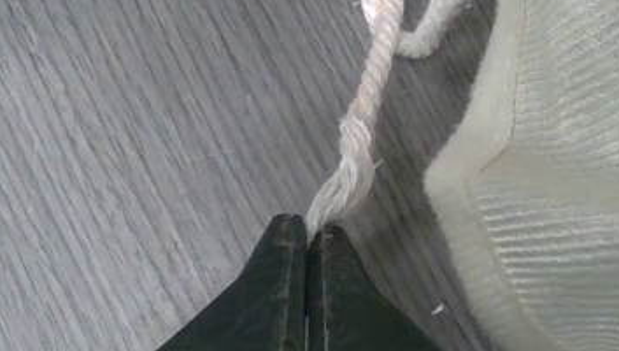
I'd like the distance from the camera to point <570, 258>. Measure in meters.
0.09 m

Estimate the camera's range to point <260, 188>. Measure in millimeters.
172 mm

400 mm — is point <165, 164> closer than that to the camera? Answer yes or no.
Yes

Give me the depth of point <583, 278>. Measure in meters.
0.09 m

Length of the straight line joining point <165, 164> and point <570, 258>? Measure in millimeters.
104 mm

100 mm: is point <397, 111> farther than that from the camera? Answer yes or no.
Yes

